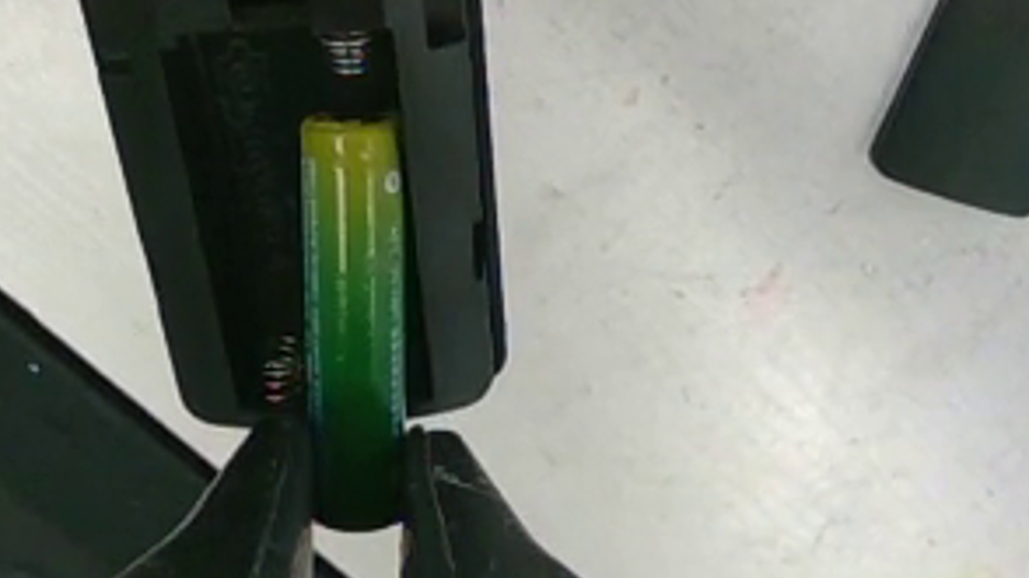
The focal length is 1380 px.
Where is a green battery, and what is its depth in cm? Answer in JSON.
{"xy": [355, 173], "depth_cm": 13.2}
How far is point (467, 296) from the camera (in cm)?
14.4
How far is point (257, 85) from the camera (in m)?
0.14
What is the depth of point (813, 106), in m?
0.29
